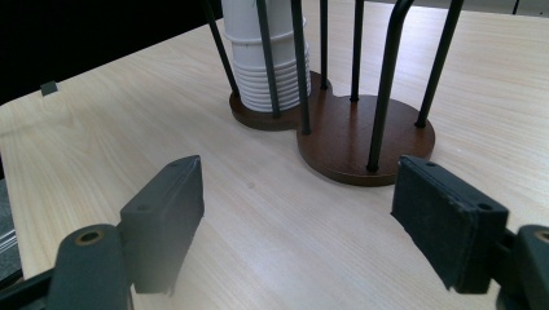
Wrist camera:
Input: From this vantage point, how far off is the cups at pixel (x=264, y=66)?
a) 0.149m
b) 0.094m
c) 0.235m
Output: c) 0.235m
Input: In terms of depth, which comes first from the camera: the holder at pixel (x=363, y=137) or the surface at (x=53, y=47)?
a) the holder at pixel (x=363, y=137)
b) the surface at (x=53, y=47)
Output: a) the holder at pixel (x=363, y=137)
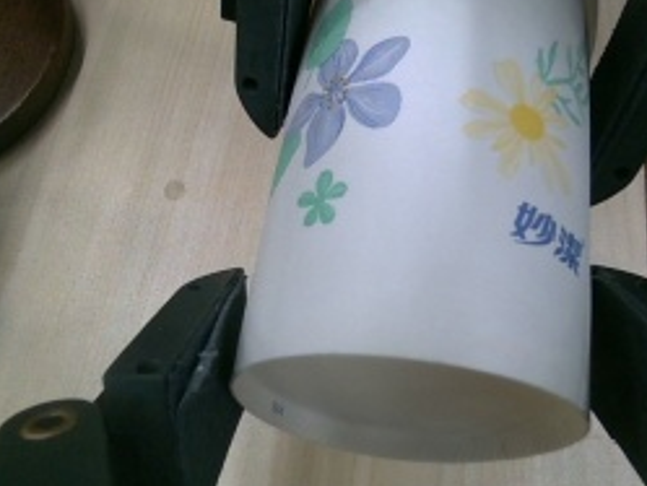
Input: From this vantage point, how far off is the floral paper cup at pixel (x=430, y=204)?
a) 0.064m
b) 0.127m
Output: a) 0.064m
Input: In terms of depth, which comes first from the camera: the surface at (x=58, y=217) or the surface at (x=253, y=16)?
a) the surface at (x=253, y=16)
b) the surface at (x=58, y=217)
Output: a) the surface at (x=253, y=16)
